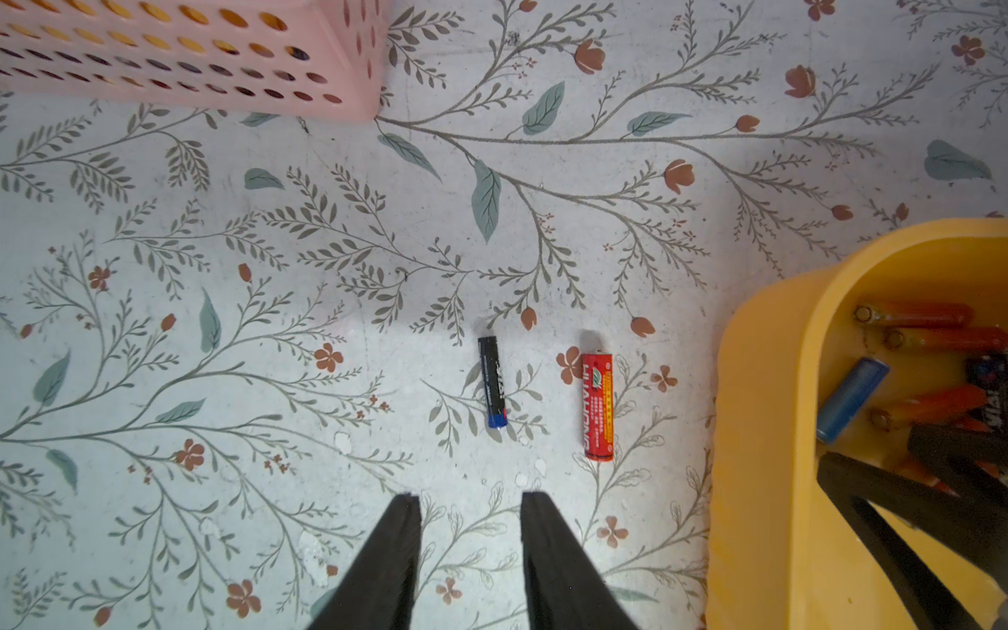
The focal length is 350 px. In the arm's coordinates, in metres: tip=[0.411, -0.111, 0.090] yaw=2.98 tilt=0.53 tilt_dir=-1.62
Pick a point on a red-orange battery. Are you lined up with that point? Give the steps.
Red-orange battery: at (596, 364)
Spot straight below the gripper: (490, 431)
Offset right in the image ≈ 0.051 m
Offset up in the image ≈ 0.031 m
Image right, in the arm's axes = (cos(yaw), sin(yaw)) = (cos(2.98), sin(2.98)) = (-0.987, 0.161)
Image up, in the arm's axes = (-sin(yaw), cos(yaw)) = (-0.161, -0.987)
Move = offset right × image right + offset up × image up = 0.051 × (-0.987, 0.161) + 0.031 × (-0.161, -0.987) = (-0.055, -0.022) m
Target = tip + move = (0.411, -0.111) + (-0.055, -0.022) = (0.356, -0.133) m
Distance to move = √((-0.055)² + (-0.022)²) = 0.059 m
Lined up (within 0.02 m)? 0.059 ≥ 0.02, so no
